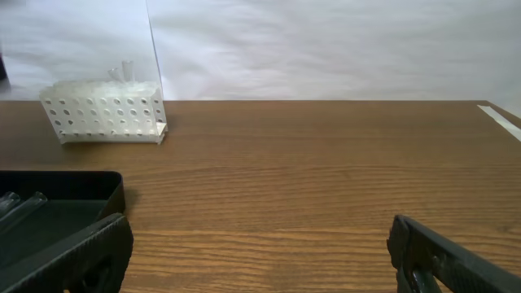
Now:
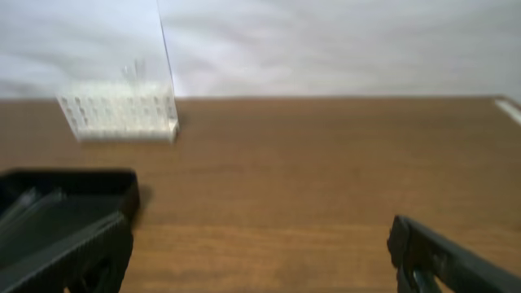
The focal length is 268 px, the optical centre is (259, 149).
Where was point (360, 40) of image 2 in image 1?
[349, 44]
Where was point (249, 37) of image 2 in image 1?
[239, 40]
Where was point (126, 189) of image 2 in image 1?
[112, 191]
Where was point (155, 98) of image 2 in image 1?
[142, 100]
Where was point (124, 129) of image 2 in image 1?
[111, 132]
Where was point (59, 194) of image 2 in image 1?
[39, 199]
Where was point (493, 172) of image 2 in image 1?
[480, 173]
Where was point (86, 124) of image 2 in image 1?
[71, 126]
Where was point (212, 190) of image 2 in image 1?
[200, 193]
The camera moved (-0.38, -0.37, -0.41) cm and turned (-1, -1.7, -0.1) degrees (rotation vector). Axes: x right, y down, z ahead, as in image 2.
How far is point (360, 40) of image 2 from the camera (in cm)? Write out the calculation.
Same point in image 1: (349, 44)
Lens distortion: small
Corrected for the turn = (349, 44) rotated by (1, 1.7, 0.1) degrees = (359, 38)
Disparity in y = 38 - 40 = -2 px, too small to triangulate
Estimated depth ≈ 55.3 cm
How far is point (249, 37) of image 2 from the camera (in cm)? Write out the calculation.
Same point in image 1: (239, 40)
Lens distortion: small
Corrected for the turn = (239, 40) rotated by (1, 1.7, 0.1) degrees = (247, 35)
Disparity in x = 247 - 249 = -2 px, too small to triangulate
Estimated depth ≈ 56.0 cm
